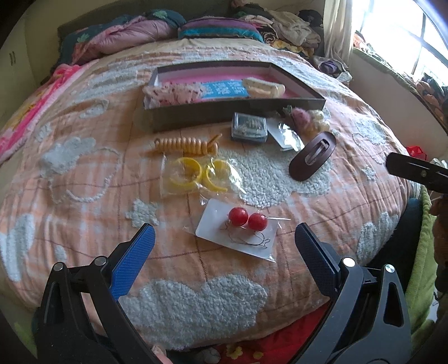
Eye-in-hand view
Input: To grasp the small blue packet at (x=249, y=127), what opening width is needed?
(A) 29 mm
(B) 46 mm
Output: (B)
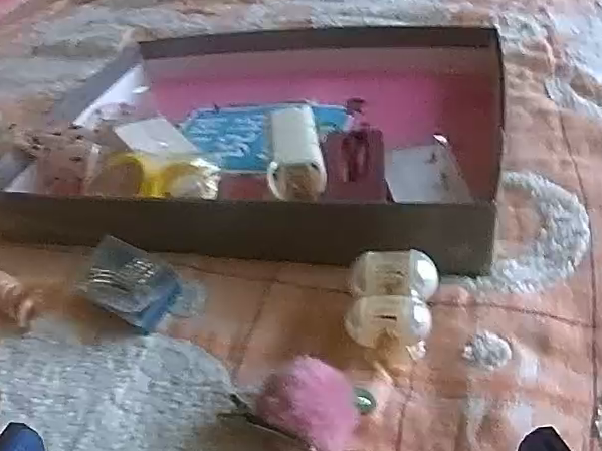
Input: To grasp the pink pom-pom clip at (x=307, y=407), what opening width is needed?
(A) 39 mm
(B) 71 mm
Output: (A)
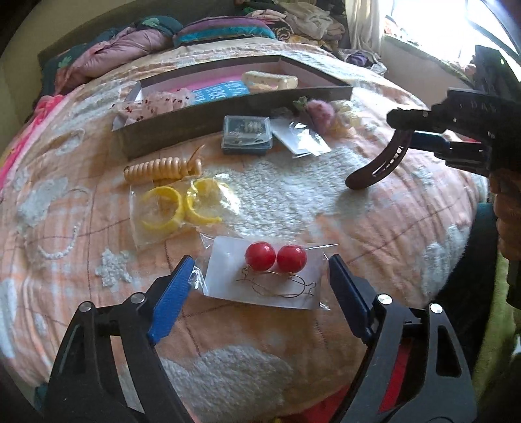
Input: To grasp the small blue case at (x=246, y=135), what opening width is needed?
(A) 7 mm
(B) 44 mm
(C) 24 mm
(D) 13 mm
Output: (B)
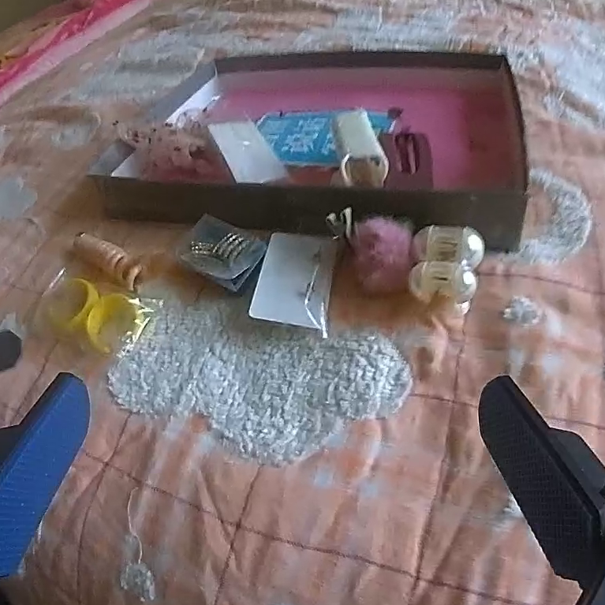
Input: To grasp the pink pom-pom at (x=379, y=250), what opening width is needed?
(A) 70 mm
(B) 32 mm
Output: (B)
